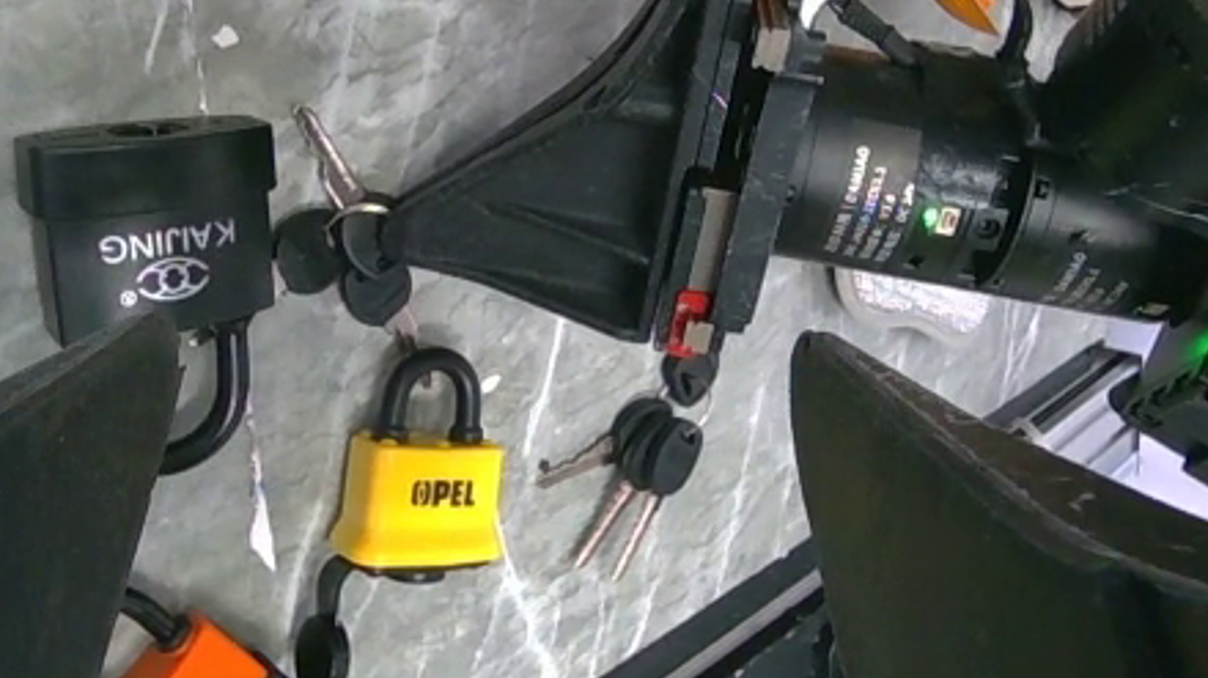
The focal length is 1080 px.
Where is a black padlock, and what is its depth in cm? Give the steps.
Pixel: (152, 212)
Edges: (34, 240), (268, 213)
Size in pixels = √((268 − 34)² + (240 − 213)²) = 236 px
Actual size ≈ 5.4 cm
Depth = focal length × actual size / size in pixels = 1080 × 5.4 / 236 = 24.7 cm
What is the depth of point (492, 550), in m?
0.323
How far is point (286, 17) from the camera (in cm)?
29.0
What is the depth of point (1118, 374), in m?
0.727
